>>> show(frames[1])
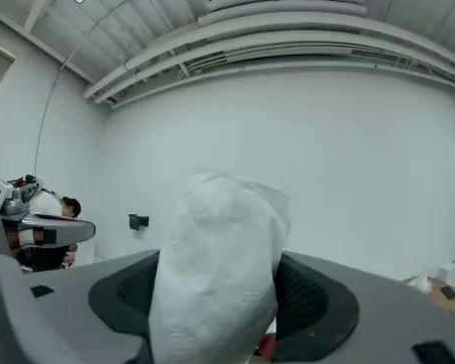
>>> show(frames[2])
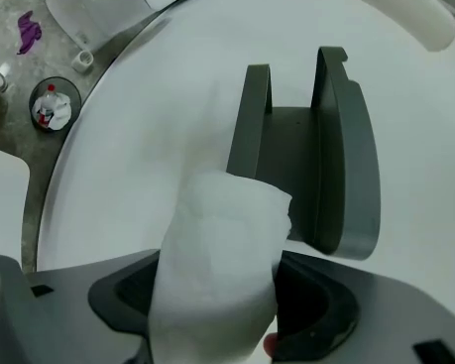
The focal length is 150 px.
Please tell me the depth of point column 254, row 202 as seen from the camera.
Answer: 0.091 m
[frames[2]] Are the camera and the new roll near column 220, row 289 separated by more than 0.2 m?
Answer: Nope
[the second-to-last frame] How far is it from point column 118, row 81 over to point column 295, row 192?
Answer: 2.302 m
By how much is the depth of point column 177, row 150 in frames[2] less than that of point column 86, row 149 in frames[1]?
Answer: 1.272 m
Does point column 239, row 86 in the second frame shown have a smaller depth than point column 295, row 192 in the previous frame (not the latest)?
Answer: Yep
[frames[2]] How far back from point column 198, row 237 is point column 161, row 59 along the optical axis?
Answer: 0.231 m
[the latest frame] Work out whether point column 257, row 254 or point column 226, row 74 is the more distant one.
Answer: Point column 226, row 74
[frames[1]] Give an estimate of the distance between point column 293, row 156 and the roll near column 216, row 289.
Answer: 1.049 m
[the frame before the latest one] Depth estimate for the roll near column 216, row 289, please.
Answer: 0.074 m
